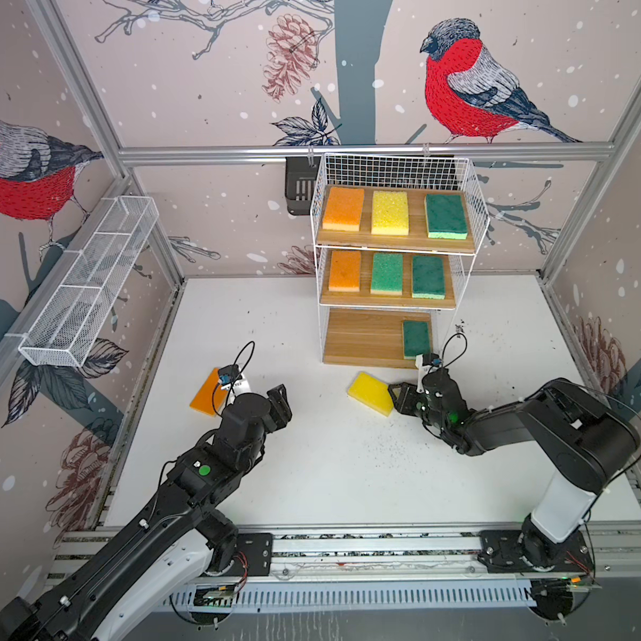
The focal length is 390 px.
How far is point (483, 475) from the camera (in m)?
0.847
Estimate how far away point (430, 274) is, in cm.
86.2
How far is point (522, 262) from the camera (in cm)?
123.7
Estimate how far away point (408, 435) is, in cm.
90.5
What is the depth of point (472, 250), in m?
0.709
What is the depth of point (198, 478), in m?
0.543
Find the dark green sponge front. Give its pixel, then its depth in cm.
(428, 272), 86.1 cm
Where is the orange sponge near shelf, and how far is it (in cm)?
(344, 273), 87.3 cm
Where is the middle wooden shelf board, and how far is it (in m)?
(364, 297), 0.858 m
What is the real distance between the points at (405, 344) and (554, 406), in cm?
49.3
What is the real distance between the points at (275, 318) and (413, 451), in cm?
52.4
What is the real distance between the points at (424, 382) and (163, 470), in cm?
48.1
